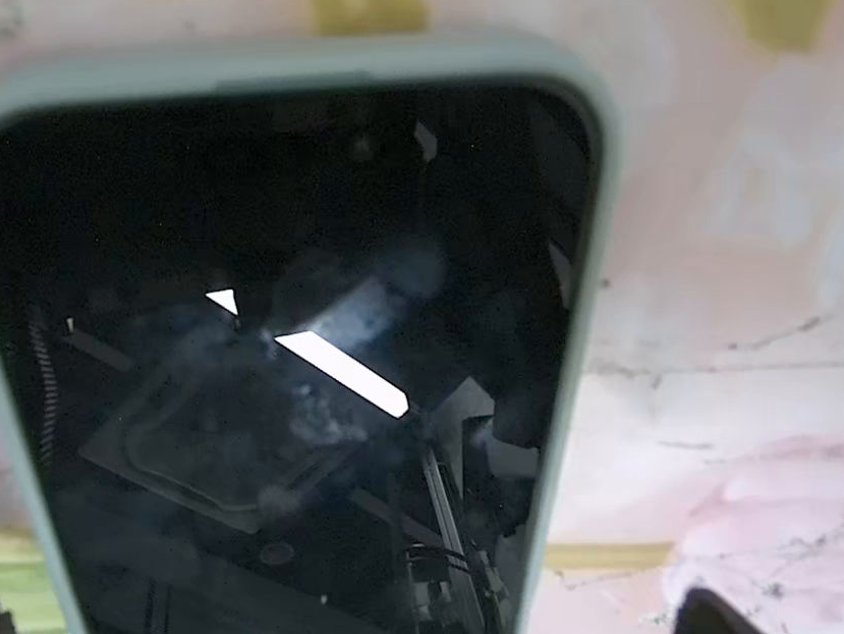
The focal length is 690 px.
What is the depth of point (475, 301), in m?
0.091
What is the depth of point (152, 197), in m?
0.077
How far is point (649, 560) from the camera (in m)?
0.138
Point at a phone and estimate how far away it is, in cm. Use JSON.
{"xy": [268, 247], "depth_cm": 8.2}
